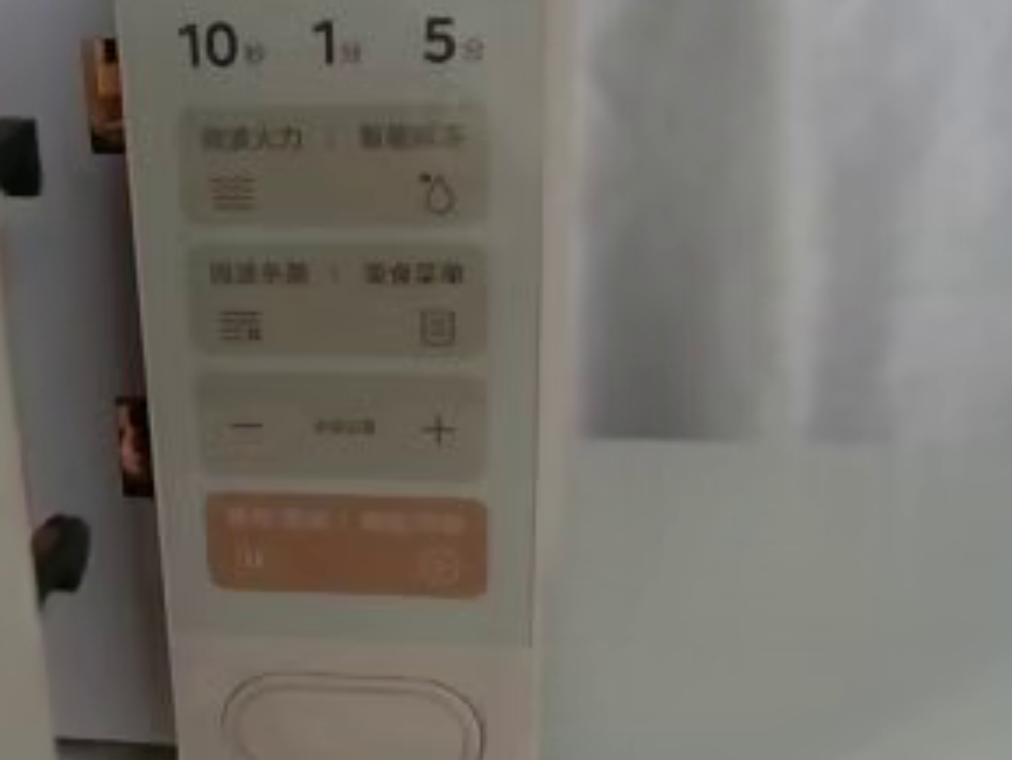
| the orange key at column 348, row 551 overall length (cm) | 5.8 |
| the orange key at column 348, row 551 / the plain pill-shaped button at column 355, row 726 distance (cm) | 4.4 |
